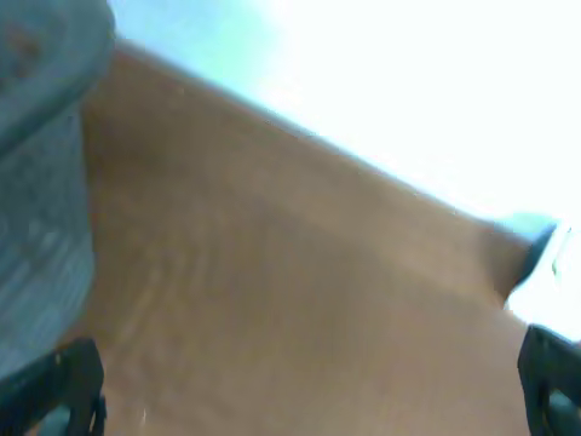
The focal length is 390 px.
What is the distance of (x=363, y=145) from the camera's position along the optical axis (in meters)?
0.570

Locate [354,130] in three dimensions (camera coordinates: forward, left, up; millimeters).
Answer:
(557, -91, 125)

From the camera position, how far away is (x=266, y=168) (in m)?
0.545

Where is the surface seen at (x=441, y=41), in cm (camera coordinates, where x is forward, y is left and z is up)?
(42.5, -16.5, 19.3)

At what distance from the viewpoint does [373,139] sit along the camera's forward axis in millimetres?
554

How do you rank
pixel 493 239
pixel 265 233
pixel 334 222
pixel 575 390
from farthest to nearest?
pixel 493 239 > pixel 334 222 > pixel 265 233 > pixel 575 390

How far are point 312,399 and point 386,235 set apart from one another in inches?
9.16

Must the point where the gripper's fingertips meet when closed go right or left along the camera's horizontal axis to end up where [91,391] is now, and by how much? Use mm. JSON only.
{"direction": "left", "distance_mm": 47}

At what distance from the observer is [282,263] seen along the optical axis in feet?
1.523

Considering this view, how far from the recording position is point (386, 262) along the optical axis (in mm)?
496

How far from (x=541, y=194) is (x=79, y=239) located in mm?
527

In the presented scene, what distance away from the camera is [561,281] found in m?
0.454

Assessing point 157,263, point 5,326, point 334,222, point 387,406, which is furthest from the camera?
point 334,222

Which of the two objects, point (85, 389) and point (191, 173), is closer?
point (85, 389)

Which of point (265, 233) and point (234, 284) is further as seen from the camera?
point (265, 233)

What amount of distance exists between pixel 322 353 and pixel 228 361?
98mm

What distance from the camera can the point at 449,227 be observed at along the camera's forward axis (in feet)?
1.818

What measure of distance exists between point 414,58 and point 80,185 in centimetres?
37.5

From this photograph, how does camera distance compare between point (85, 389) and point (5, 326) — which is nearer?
point (85, 389)

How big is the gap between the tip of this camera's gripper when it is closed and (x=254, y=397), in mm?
311

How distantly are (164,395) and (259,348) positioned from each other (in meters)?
0.098

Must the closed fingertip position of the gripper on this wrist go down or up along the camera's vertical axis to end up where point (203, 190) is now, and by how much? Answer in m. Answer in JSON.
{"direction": "up", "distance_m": 0.068}

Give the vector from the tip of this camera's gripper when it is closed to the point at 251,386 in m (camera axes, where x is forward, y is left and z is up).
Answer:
(0.283, 0.039, -0.129)

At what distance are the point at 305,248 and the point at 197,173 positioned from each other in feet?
0.561

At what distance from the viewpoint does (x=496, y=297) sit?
501mm

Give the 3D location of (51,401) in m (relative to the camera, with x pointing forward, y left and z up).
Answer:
(0.078, 0.047, -0.036)

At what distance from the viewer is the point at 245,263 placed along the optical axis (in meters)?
0.454
